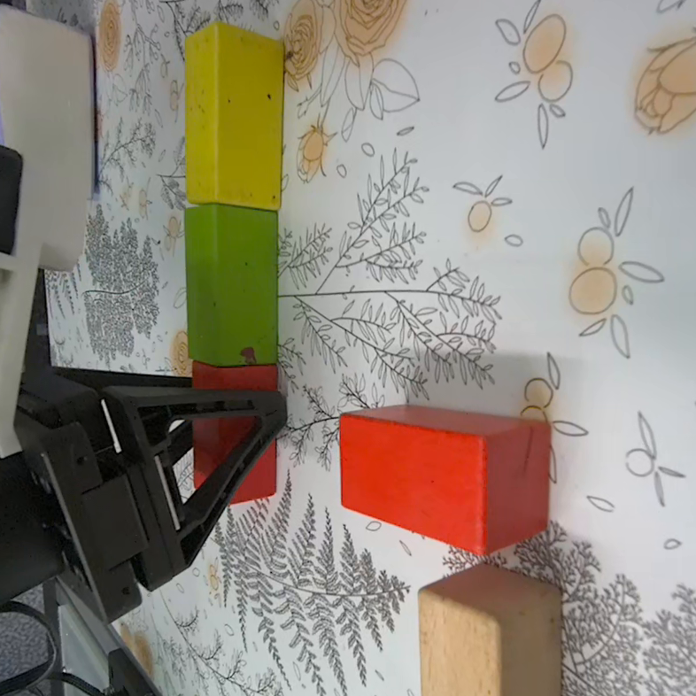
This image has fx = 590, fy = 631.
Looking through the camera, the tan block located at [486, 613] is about 153 millimeters away.
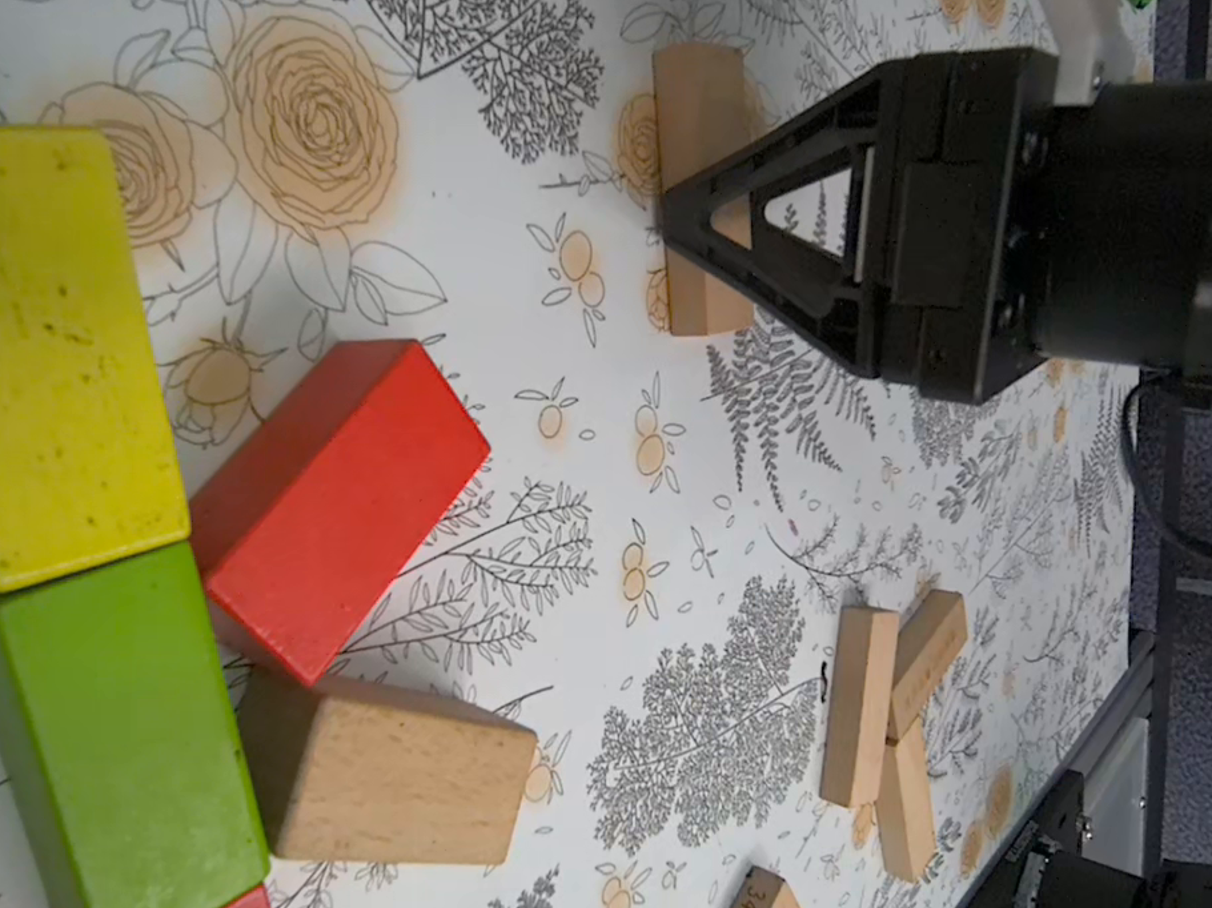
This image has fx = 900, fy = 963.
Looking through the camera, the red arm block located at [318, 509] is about 162 millimeters away.
